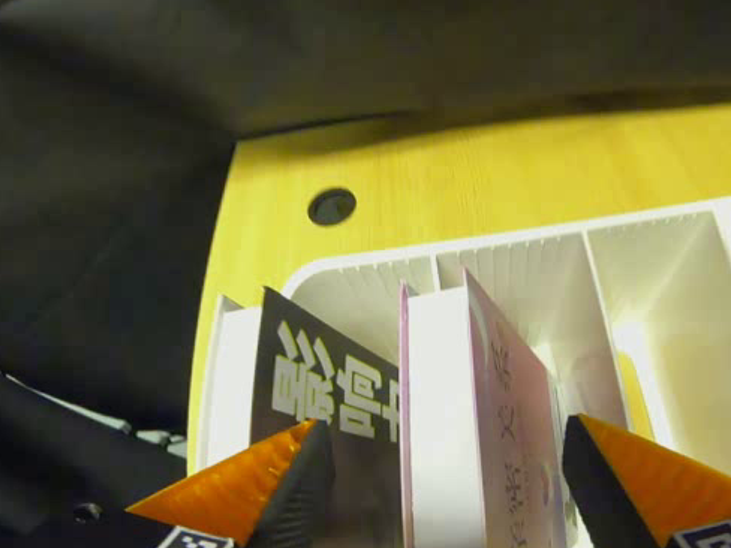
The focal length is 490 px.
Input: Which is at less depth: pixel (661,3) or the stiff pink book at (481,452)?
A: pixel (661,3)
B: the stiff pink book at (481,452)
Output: B
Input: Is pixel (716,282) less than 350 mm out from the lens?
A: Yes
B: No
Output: A
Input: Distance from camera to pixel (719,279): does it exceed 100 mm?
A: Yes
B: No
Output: A
